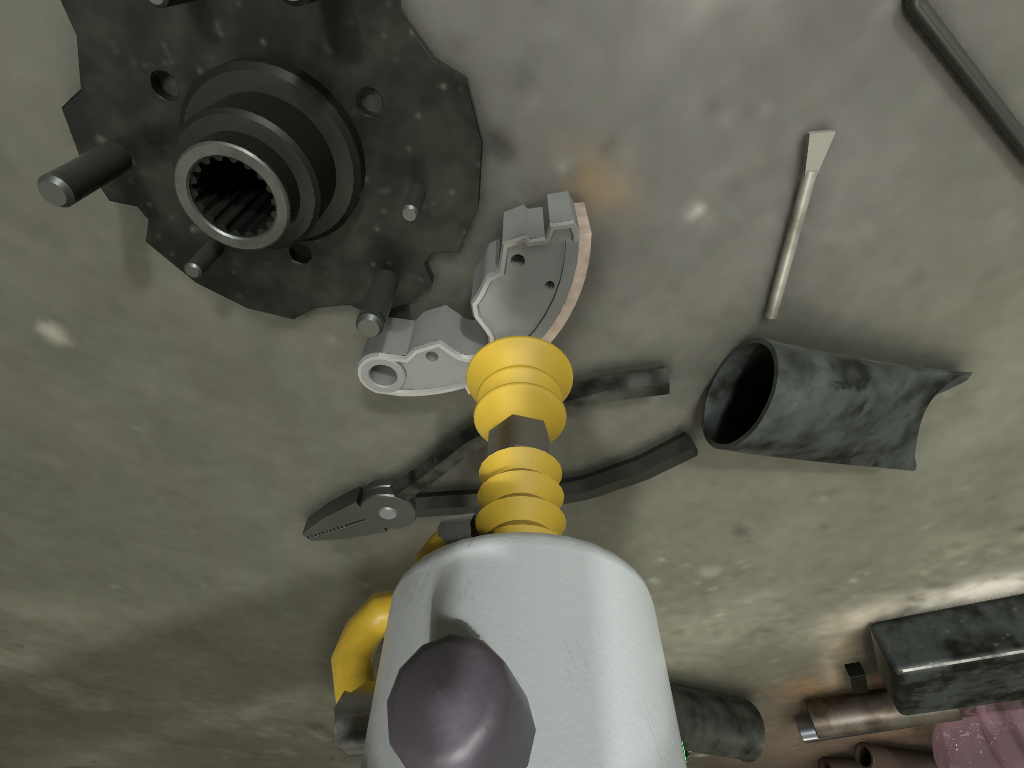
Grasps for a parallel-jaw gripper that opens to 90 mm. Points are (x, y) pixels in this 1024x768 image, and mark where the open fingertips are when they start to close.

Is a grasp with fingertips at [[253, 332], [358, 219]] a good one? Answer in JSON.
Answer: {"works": false, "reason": "slips"}

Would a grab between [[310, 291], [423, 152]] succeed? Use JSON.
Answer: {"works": false, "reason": "slips"}

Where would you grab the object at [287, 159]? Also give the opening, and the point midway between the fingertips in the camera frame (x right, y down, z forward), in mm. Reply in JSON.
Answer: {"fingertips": [[220, 246], [334, 31]], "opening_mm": 63, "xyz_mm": [-57, -54, 125]}

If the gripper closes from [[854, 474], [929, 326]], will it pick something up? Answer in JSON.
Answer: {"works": true}

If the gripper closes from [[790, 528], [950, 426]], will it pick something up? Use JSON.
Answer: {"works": false, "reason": "off_balance"}

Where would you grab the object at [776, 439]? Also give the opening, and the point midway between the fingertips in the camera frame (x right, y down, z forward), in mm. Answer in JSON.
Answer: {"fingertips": [[787, 465], [945, 313]], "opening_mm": 72, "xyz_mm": [116, 5, 179]}

